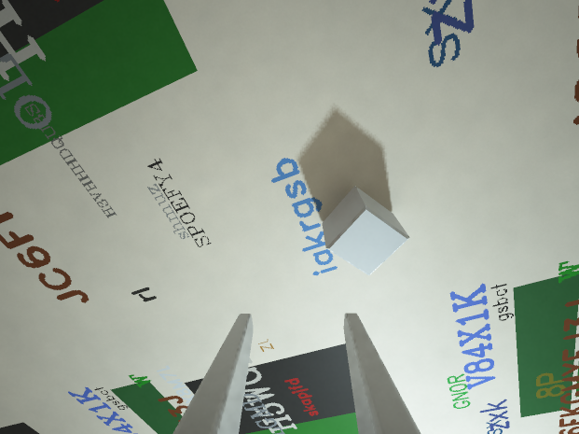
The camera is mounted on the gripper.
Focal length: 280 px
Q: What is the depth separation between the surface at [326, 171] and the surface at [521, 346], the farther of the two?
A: 2.6 inches
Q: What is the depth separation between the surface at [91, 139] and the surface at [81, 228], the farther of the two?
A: 1.1 inches
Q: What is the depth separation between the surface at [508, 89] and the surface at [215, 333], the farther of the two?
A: 3.6 inches
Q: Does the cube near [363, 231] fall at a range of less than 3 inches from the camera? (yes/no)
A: no
